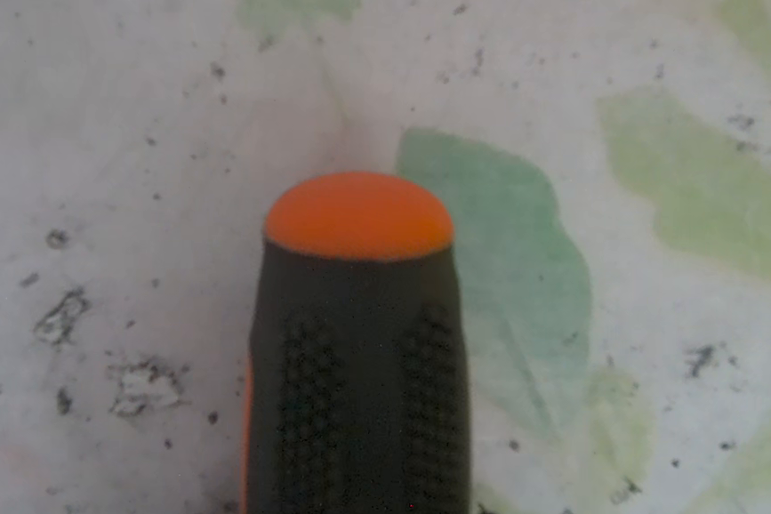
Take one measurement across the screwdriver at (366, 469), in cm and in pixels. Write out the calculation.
Actual size ≈ 2.8 cm
Opposite edges: (244, 469), (469, 469)
Size in the image = 469 − 244 = 225 px
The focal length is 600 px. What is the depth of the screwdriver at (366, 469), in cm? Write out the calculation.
Depth = focal length × actual size / size in the image = 600 × 2.8 / 225 = 7.5 cm
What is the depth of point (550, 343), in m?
0.10
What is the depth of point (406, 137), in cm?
9.0
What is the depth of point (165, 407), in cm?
9.4
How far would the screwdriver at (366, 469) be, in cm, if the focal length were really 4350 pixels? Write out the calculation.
Depth = focal length × actual size / size in the image = 4350 × 2.8 / 225 = 54.1 cm
